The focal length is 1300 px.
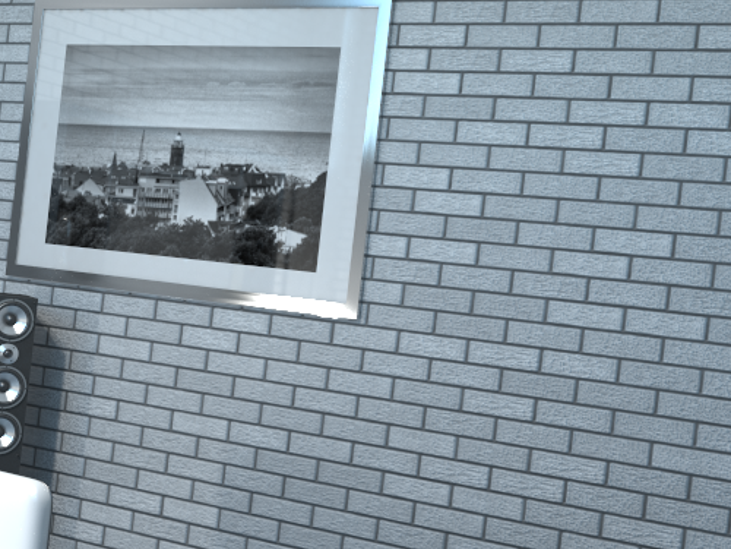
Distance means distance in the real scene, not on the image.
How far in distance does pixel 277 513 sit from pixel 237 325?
62 cm

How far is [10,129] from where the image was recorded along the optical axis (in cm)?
481

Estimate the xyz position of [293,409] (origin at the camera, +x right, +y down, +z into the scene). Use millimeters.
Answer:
(-228, 427, 4117)

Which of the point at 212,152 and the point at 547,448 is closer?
the point at 547,448

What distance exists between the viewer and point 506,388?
12.3 ft

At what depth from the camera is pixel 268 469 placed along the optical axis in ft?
13.6

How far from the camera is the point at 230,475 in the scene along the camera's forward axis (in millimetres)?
4221

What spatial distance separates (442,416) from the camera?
3.85 m

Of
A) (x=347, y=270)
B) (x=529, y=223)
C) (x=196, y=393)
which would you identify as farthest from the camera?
(x=196, y=393)

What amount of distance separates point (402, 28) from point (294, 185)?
23.6 inches

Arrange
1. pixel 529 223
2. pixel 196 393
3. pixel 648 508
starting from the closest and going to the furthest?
1. pixel 648 508
2. pixel 529 223
3. pixel 196 393

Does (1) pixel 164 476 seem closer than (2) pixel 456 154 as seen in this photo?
No

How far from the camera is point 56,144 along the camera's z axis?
4.67 meters

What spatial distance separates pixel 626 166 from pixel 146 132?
5.64 ft

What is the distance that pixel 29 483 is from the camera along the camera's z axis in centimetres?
311

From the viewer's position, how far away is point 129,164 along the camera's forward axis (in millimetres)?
4499

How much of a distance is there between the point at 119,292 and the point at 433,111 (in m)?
1.32

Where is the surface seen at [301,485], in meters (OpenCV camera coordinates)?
(-0.20, 0.66, 4.08)

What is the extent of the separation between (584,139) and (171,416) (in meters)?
1.68

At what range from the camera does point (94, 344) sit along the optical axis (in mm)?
4545

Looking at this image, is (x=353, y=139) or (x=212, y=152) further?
(x=212, y=152)

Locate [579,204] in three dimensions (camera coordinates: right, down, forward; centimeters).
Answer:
(61, -20, 367)

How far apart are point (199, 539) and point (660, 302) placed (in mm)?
1734
